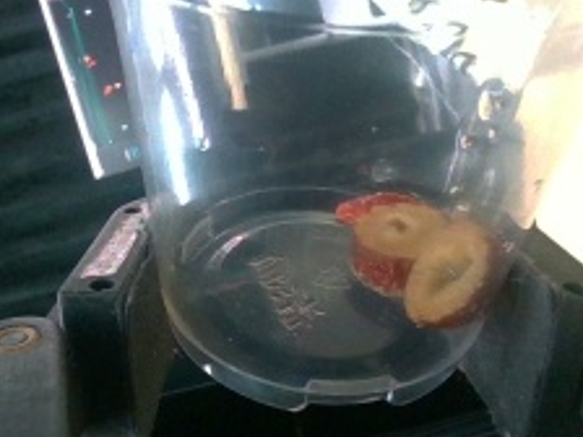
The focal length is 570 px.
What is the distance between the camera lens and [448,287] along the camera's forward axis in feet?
0.258

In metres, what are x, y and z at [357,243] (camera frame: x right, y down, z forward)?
(0.008, 0.003, 0.074)

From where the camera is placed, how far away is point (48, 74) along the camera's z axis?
1.729 metres

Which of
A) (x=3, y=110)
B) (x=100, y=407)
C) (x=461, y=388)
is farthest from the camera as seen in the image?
(x=3, y=110)

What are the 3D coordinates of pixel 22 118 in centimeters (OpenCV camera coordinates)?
(-86.3, -32.0, 175.9)

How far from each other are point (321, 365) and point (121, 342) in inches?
1.09

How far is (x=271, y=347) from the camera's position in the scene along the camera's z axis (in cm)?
7.9

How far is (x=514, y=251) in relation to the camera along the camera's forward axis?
3.27 inches

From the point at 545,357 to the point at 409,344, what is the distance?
1.8 cm

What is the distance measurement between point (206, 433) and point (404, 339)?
1.354 metres

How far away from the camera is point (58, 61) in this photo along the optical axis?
1.705 meters

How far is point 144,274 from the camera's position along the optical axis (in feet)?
0.270

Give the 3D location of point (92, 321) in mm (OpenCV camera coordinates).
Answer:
(-27, 14, 74)

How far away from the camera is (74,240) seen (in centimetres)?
189.1

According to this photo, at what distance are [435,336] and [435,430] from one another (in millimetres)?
1345

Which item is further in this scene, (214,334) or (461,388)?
(461,388)

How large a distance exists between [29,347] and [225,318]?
0.026 m

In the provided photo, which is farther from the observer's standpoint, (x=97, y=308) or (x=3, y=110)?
(x=3, y=110)

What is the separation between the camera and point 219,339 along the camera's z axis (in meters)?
0.081

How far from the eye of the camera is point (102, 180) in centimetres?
184.0

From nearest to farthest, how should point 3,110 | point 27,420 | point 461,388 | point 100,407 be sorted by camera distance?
1. point 27,420
2. point 100,407
3. point 461,388
4. point 3,110

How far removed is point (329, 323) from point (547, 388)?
3.2 cm
